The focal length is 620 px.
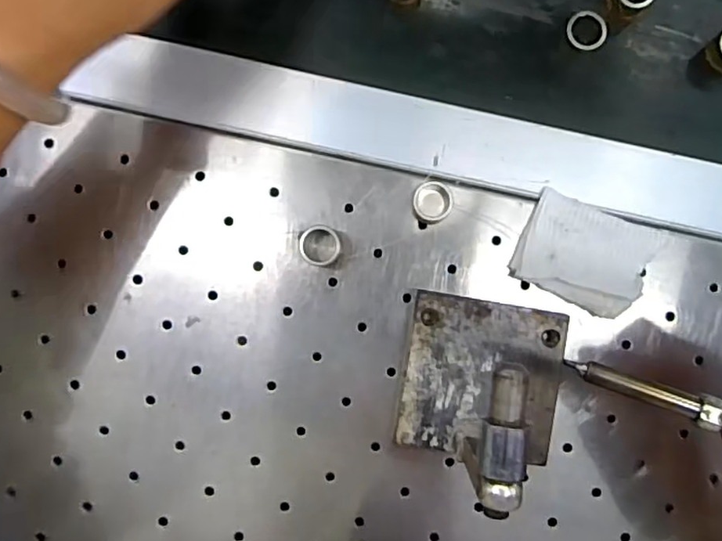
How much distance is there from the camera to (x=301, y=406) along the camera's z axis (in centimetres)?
32.5

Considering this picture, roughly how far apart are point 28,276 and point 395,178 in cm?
19.9

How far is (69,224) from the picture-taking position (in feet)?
1.100

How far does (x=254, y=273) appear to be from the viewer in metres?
0.328

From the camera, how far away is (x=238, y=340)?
32.8cm

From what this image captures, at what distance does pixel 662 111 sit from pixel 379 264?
179mm

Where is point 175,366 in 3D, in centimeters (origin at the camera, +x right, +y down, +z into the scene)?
(-9.5, 5.0, 33.0)

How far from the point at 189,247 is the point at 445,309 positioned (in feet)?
0.452

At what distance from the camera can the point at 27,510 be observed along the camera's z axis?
33.2cm

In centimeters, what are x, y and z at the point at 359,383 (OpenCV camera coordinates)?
(0.0, 5.9, 32.4)

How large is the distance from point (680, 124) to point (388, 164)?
164 millimetres

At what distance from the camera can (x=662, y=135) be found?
1.069 ft

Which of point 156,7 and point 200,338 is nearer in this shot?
point 156,7

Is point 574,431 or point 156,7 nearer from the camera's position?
point 156,7

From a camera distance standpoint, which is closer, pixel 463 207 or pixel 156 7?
pixel 156 7

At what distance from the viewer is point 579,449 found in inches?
12.51

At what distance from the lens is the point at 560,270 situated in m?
0.310

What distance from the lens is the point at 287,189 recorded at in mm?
327

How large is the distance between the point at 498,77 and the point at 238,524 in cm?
27.4

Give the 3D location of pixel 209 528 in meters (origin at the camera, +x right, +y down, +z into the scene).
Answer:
(-0.077, 0.134, 0.327)

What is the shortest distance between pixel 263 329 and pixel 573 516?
191 millimetres
